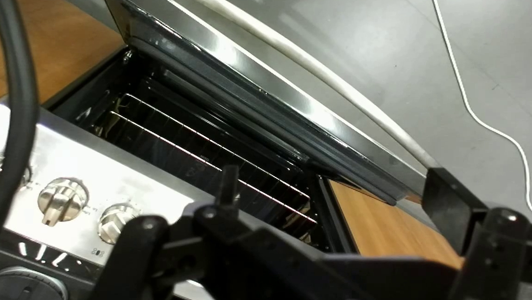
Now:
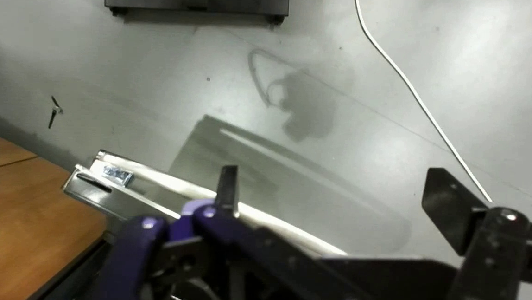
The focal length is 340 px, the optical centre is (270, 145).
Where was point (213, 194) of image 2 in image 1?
[241, 11]
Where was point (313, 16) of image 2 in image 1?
out of view
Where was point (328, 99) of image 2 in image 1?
out of view
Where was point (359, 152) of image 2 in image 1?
[355, 17]
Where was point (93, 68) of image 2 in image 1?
out of view
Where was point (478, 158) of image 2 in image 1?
[463, 40]
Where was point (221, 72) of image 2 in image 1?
out of view
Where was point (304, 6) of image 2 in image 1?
out of view
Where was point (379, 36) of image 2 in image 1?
out of view
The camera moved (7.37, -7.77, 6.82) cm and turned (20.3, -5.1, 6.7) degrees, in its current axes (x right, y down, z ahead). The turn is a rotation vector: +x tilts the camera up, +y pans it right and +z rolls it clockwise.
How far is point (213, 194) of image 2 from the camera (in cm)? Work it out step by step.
In image 1: (241, 11)
Lens distortion: small
With the camera's turn undone = (241, 11) rotated by (-20.3, 5.1, -6.7) degrees = (265, 140)
Shift in y = 140 − 194 = -54 px
Pixels from centre = 140 − 145 = -5 px
Depth = (focal length × move down − pixels from centre × move ahead) / shift = (340 × (-7.77) − (-5) × 6.82) / (-54) = (-2641.8 − (-34.1)) / (-54) = -2607.7 / (-54) = 48.3 cm
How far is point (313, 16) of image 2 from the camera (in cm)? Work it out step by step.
In image 1: out of view, so can't triangulate
Estimated depth ≈ 117.9 cm
